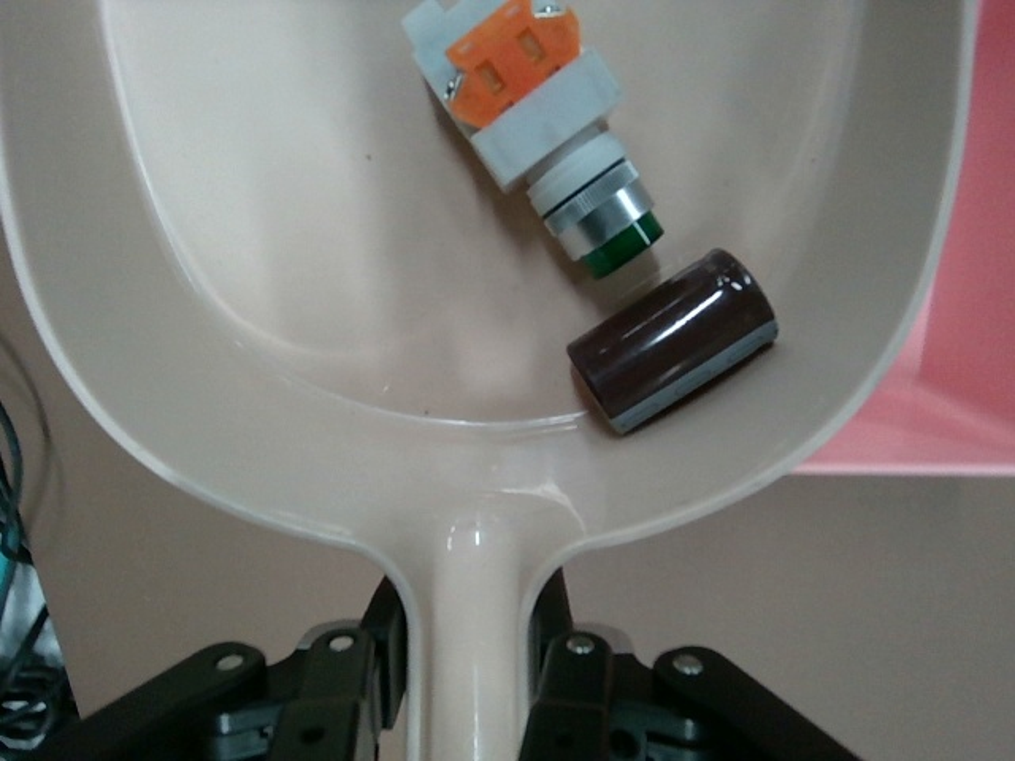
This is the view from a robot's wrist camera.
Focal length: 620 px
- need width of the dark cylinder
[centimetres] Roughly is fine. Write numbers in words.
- three centimetres
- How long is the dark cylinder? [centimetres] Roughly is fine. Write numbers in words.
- five centimetres
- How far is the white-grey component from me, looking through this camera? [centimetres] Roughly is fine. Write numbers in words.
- seventeen centimetres
